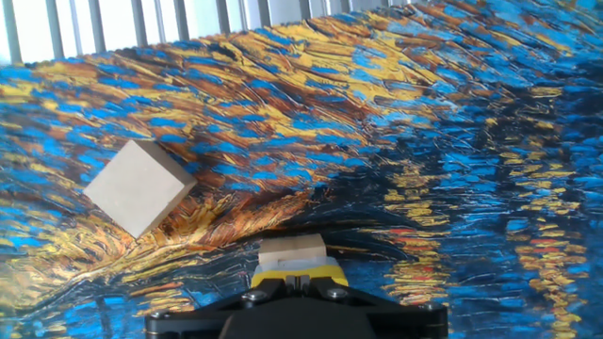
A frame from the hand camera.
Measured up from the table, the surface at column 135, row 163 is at 0.058 m.
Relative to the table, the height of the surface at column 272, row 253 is 0.054 m.
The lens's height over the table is 0.418 m.
